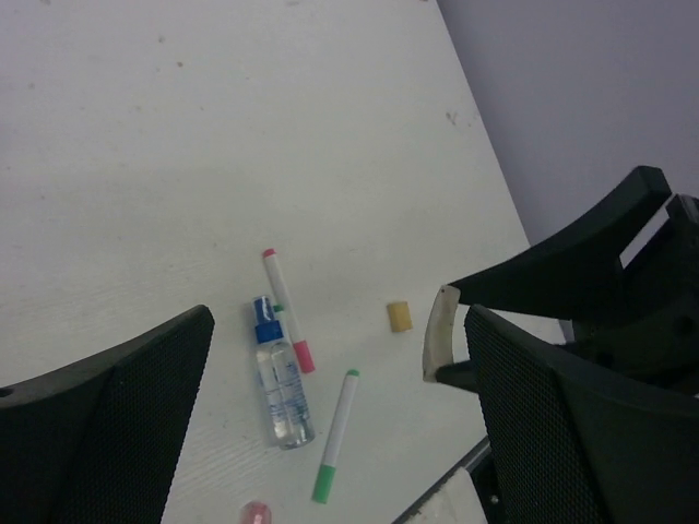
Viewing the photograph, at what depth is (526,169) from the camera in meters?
0.754

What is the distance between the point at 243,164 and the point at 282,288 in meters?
0.130

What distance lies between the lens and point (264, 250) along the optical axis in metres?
0.410

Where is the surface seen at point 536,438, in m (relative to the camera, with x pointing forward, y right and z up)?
(0.098, 0.042, -0.040)

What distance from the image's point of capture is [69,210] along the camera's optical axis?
1.034ft

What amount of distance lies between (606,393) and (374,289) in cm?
41.0

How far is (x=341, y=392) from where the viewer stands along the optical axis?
1.379 feet

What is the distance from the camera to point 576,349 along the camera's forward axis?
0.617 ft

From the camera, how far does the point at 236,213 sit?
0.402 metres

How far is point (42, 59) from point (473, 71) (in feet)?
2.232

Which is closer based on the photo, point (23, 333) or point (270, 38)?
point (23, 333)

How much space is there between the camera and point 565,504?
86mm

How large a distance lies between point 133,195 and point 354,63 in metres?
0.359

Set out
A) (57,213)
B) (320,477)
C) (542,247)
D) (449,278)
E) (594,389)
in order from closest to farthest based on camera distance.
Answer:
(594,389) → (542,247) → (57,213) → (320,477) → (449,278)

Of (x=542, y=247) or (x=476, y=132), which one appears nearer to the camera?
(x=542, y=247)

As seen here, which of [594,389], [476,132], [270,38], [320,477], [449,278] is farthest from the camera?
[476,132]

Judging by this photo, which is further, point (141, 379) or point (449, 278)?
point (449, 278)

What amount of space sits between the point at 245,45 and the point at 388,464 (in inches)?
18.56

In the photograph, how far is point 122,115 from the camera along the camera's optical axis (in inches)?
14.13

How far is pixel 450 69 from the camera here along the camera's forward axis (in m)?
0.732

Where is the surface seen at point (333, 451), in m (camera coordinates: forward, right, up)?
(0.389, -0.021, -0.171)

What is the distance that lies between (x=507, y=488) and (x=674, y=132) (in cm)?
68.6

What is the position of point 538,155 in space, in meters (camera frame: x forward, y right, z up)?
(0.736, 0.318, 0.191)
